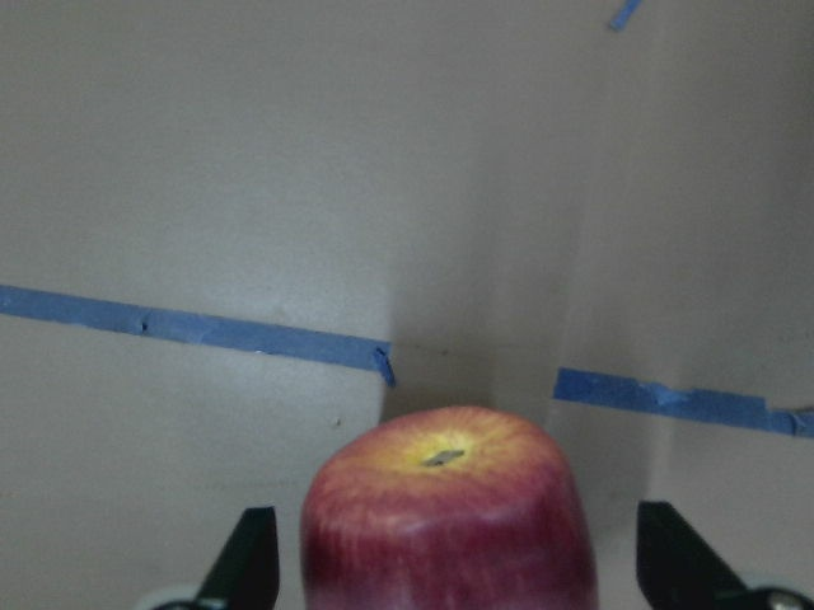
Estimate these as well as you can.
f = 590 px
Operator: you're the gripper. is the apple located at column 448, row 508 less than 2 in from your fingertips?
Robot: Yes.
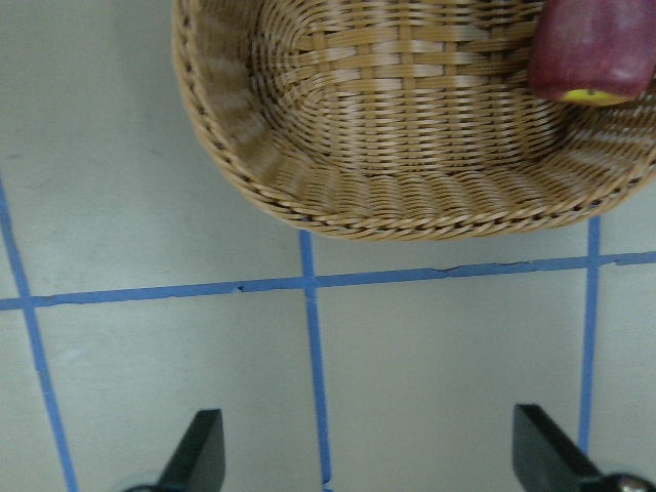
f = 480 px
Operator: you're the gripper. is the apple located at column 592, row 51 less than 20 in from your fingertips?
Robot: Yes.
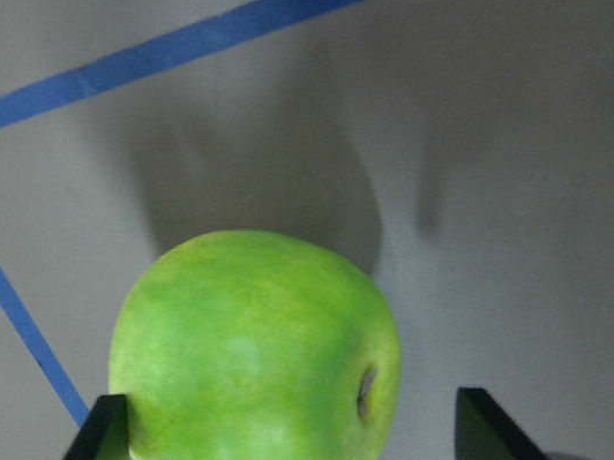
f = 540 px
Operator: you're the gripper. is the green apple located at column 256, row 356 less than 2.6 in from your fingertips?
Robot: Yes.
